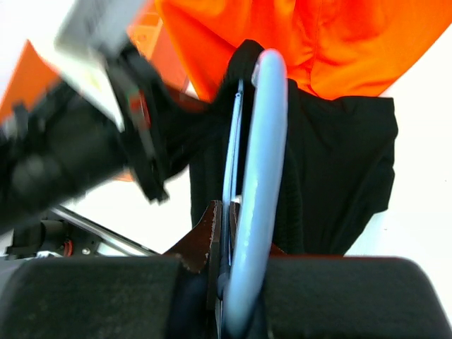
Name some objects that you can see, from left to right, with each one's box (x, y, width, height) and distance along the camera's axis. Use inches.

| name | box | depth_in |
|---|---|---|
| orange cloth | [155, 0, 297, 100] | 16.5 |
| black cloth | [189, 40, 209, 215] | 17.9 |

